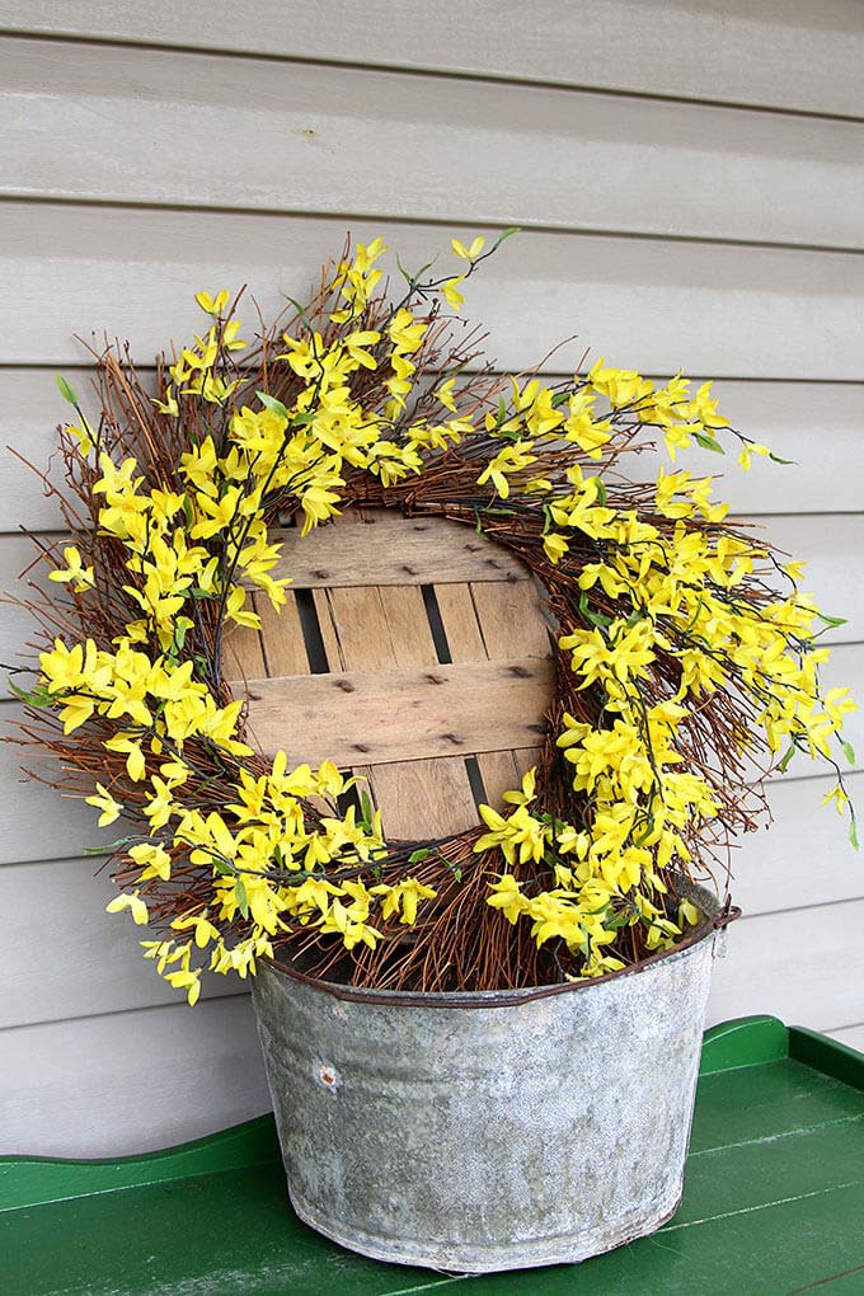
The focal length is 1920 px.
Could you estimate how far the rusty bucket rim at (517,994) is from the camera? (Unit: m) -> about 1.33 m
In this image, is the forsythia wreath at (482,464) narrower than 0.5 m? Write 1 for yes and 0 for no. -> 0
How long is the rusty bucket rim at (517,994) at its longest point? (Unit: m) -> about 0.34 m
